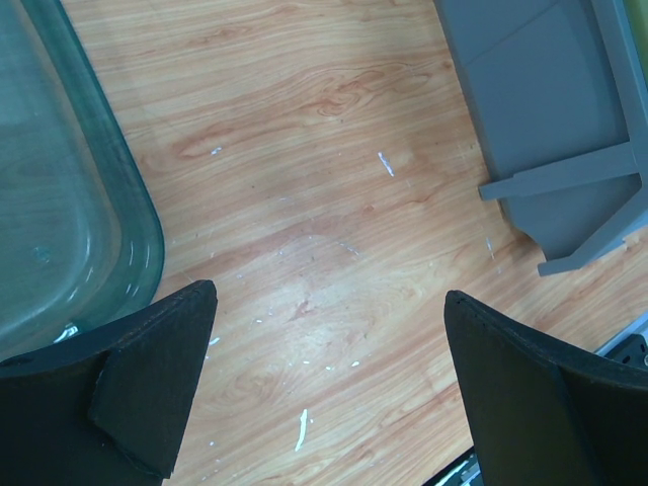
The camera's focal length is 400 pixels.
the spot at (561, 332) camera range (cm) = 45.1
the spot at (105, 341)-to-spot at (290, 20) depth gap (cm) = 26.3
the spot at (129, 187) z-depth (cm) = 29.4
distance camera to the spot at (111, 33) (cm) = 29.6
distance camera to the spot at (458, 118) (cm) = 41.4
depth reading for the spot at (402, 472) (cm) = 36.5
